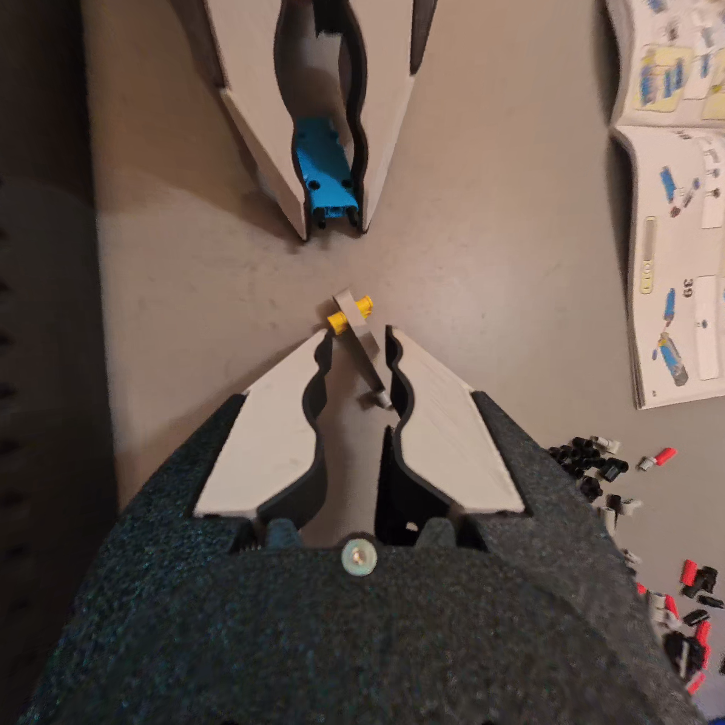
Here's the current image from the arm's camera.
Checking: how far is the spot at pixel (x=255, y=13) from my camera right now?
A) 9.8 cm
B) 15.8 cm

A

depth of the spot at pixel (x=429, y=461)
A) 7.3 cm
B) 2.6 cm
C) 12.0 cm
D) 4.4 cm

A

Who's farther from the camera here, the spot at pixel (x=312, y=264) or the spot at pixel (x=670, y=567)?
A) the spot at pixel (x=670, y=567)
B) the spot at pixel (x=312, y=264)

A

How far does the spot at pixel (x=430, y=278) lie from the point of view of this shot?
A) 17.7 cm
B) 3.7 cm
C) 6.3 cm
D) 10.5 cm

A

How far back from the lens is the spot at pixel (x=690, y=324)?
A) 12.6 cm
B) 20.7 cm

B

What is the distance between the camera and the spot at pixel (x=167, y=62)?
A) 10.2 cm
B) 15.1 cm

B

